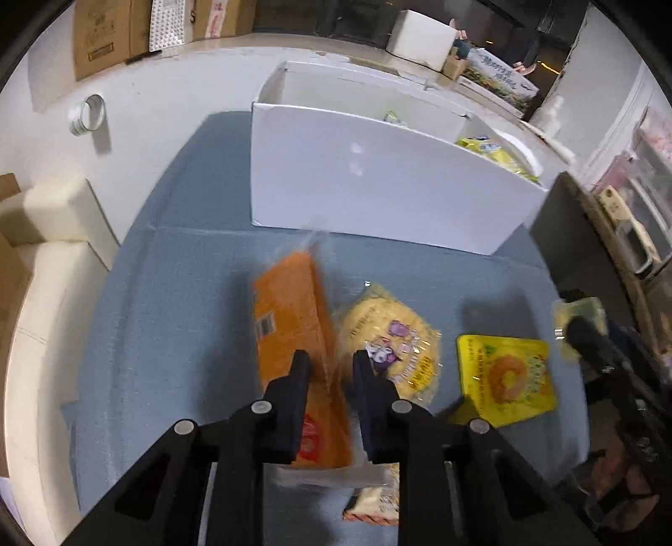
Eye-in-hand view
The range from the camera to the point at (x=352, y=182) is 19 centimetres.
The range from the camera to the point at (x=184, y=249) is 20 centimetres.
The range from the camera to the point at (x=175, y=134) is 37 centimetres.
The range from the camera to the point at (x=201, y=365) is 16 centimetres.
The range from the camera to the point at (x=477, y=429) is 6 centimetres.
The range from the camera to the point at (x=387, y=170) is 18 centimetres.
